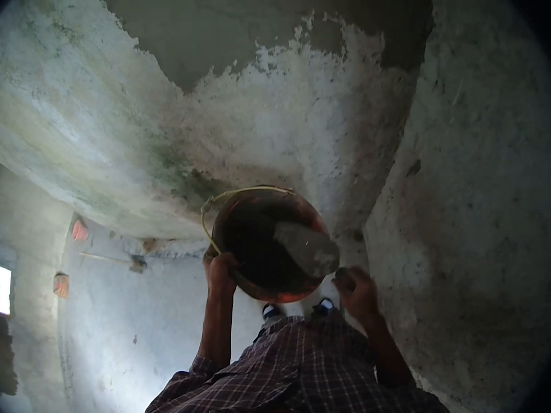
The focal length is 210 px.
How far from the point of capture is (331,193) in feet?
2.92

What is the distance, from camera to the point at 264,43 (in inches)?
13.11

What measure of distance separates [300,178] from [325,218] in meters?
0.43

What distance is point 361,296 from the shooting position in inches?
15.37

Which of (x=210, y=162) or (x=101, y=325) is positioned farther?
(x=101, y=325)

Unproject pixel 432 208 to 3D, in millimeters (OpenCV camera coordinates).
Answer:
(409, 2, 442)

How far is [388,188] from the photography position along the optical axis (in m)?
0.77

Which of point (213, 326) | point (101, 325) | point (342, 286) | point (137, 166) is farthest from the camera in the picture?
point (101, 325)

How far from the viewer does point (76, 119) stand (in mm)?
411

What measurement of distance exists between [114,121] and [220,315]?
0.62 m

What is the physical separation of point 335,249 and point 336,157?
35.0 cm

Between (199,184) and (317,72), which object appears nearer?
(317,72)

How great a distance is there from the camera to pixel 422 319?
1.587ft

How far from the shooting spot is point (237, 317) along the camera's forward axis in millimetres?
1283

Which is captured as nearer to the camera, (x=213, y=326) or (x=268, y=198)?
(x=213, y=326)

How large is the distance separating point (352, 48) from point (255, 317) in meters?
1.44

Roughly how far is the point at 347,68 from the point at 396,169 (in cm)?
41.9

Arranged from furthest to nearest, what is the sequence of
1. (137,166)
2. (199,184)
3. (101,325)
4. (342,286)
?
1. (101,325)
2. (199,184)
3. (137,166)
4. (342,286)

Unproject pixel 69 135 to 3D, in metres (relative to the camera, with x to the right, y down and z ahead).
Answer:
(-0.734, -0.268, 0.456)

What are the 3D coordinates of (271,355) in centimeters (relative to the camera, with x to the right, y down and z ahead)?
(-0.2, 25.0, 29.5)

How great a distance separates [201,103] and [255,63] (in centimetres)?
17.9

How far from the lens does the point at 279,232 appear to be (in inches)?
17.83

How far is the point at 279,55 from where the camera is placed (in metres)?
0.36
